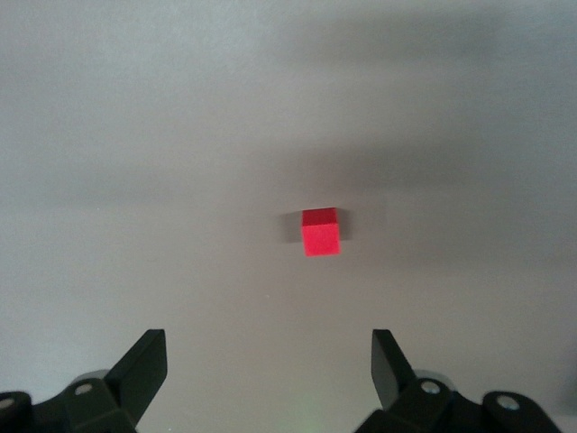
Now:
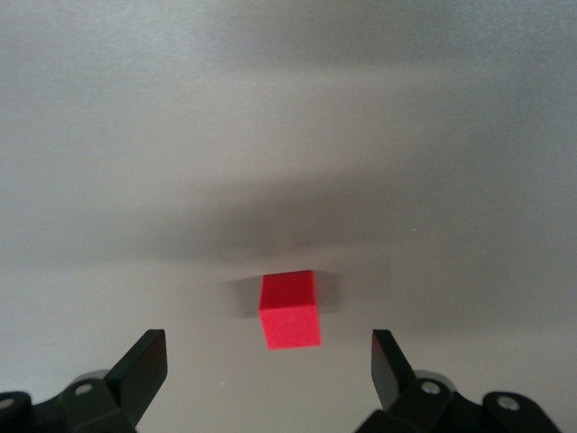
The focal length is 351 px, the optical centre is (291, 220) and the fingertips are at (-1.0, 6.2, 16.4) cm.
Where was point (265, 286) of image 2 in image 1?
[304, 215]
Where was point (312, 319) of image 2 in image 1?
[335, 234]
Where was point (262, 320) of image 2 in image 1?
[303, 234]
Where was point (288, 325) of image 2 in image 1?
[320, 238]
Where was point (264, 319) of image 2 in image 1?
[304, 233]
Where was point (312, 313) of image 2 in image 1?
[336, 229]
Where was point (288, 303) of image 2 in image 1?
[321, 223]
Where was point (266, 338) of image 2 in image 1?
[304, 247]
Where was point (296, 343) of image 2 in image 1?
[325, 251]
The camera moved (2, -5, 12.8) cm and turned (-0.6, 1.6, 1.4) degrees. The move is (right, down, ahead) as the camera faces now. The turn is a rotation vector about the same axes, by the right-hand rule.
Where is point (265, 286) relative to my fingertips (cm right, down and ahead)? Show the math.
Same point in image 1: (304, 215)
Lens distortion: small
With the camera's turn undone = (304, 215) rotated by (0.6, -1.6, -1.4) degrees = (294, 211)
Shift in y = 211 - 286 = -75 px
Pixels from centre = 211 - 220 = -9 px
Depth = (focal length * move down - pixels from centre * move ahead) / shift = (351 * (-5) - (-9) * 12.8) / (-75) = (-1755 - (-115.2)) / (-75) = -1639.8 / (-75) = 21.9 cm
Right of the camera = (x - centre x) * depth / focal length = (265 - 291) * 21.9 / 351 = -1.6 cm
Down from the camera = (y - centre y) * depth / focal length = (286 - 220) * 21.9 / 351 = 4.1 cm
Offset = (right, down, depth) - fingertips = (-1.6, 4.1, 21.9) - (-1.0, 6.2, 16.4) = (-0.6, -2.1, 5.5) cm
Between the fingers? no
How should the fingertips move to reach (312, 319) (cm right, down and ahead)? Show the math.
Same point in image 1: (335, 234)
Lens distortion: small
With the camera's turn undone = (335, 234) rotated by (0.6, -1.6, -1.4) degrees = (325, 229)
Shift in y = 229 - 319 = -90 px
Pixels from centre = 229 - 220 = 9 px
Depth = (focal length * move down - pixels from centre * move ahead) / shift = (351 * (-5) - 9 * 12.8) / (-90) = (-1755 - 115.2) / (-90) = -1870.2 / (-90) = 20.8 cm
Right of the camera = (x - centre x) * depth / focal length = (312 - 291) * 20.8 / 351 = 1.2 cm
Down from the camera = (y - centre y) * depth / focal length = (319 - 220) * 20.8 / 351 = 5.9 cm
Offset = (right, down, depth) - fingertips = (1.2, 5.9, 20.8) - (-1.0, 6.2, 16.4) = (2.2, -0.3, 4.4) cm
Between the fingers? no
